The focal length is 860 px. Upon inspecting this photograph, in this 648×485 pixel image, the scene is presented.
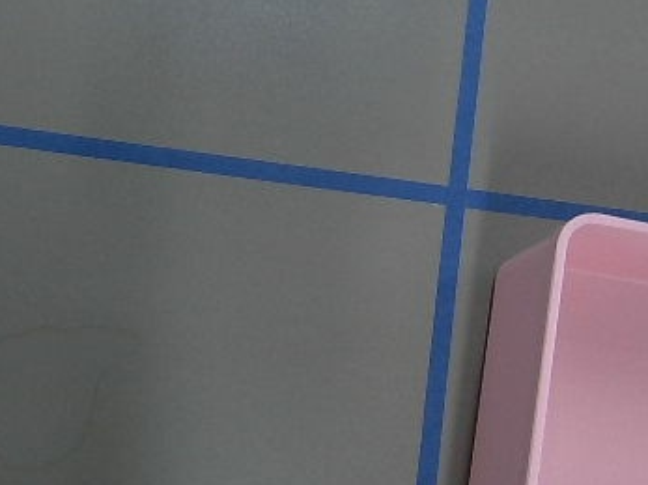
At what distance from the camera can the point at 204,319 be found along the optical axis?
43.4cm

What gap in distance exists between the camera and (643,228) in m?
0.358

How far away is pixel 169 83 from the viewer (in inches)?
17.41

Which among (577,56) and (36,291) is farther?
(577,56)

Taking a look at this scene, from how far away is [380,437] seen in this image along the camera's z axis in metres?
0.438

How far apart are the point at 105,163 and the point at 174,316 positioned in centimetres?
8.6

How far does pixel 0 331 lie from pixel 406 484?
21.6cm

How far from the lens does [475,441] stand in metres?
0.437

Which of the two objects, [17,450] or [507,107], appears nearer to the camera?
[17,450]

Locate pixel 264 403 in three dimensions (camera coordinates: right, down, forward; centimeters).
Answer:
(-3.0, 8.1, 43.3)

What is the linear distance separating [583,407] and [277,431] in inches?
6.13

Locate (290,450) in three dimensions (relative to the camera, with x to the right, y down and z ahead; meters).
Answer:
(-0.017, 0.104, 0.433)

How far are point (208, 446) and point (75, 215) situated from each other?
134mm

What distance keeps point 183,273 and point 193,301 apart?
1.5cm

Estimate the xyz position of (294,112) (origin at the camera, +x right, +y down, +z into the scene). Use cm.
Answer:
(-1.6, -6.8, 44.9)

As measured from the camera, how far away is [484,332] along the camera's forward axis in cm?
45.0

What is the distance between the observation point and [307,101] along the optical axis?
45.0 centimetres

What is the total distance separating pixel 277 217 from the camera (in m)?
0.443

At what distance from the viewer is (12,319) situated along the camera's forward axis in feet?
1.386

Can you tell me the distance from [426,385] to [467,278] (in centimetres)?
5.8
